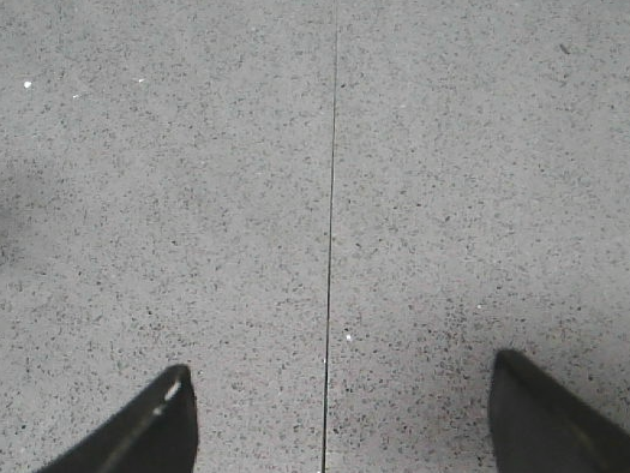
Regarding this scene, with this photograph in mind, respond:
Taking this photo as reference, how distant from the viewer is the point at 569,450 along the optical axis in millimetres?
79

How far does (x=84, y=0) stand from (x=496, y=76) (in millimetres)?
353

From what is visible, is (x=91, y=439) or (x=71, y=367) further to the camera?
(x=71, y=367)

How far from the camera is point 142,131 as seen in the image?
0.457 metres

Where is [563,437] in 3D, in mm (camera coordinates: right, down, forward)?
(35, 28, 81)

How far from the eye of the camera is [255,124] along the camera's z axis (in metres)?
0.445

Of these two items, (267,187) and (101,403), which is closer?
(101,403)

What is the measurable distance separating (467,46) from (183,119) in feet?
0.730

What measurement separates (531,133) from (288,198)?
175mm

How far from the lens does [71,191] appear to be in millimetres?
445

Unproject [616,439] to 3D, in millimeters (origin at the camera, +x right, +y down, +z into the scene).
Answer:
(41, 28, 79)

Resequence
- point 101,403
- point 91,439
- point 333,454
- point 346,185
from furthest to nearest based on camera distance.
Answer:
point 346,185, point 101,403, point 333,454, point 91,439

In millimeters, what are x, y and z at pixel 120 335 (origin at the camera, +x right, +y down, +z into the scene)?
(-127, 65, 394)

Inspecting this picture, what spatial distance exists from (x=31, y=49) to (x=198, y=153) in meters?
0.188

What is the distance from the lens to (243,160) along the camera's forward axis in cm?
43.4

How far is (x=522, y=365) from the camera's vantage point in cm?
10.5

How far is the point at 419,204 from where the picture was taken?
0.399 metres

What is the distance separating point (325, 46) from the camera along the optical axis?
0.465 meters

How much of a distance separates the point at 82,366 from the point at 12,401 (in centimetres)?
4.8

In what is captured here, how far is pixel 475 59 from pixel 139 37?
0.889 ft

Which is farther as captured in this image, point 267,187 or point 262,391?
point 267,187

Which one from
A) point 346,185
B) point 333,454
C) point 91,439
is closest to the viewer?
point 91,439

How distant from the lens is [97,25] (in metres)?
0.507
